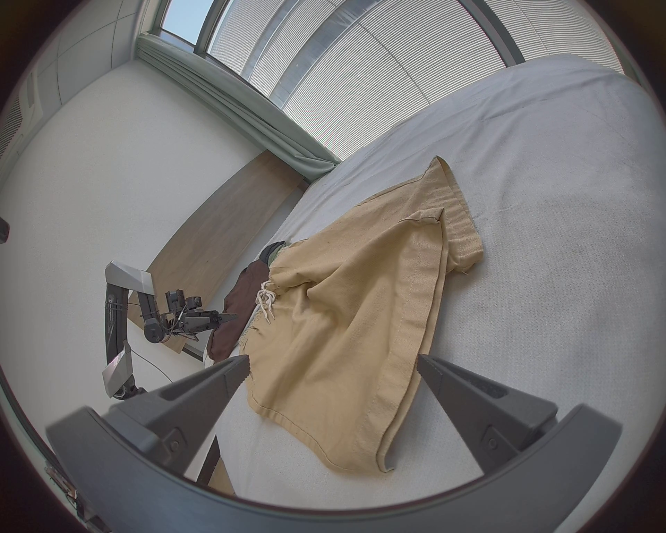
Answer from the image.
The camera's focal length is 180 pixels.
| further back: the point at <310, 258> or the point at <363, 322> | the point at <310, 258> |
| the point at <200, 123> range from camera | 93.0 centimetres |
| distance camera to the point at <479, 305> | 11.4 centimetres |
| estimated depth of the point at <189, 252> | 84.9 centimetres |
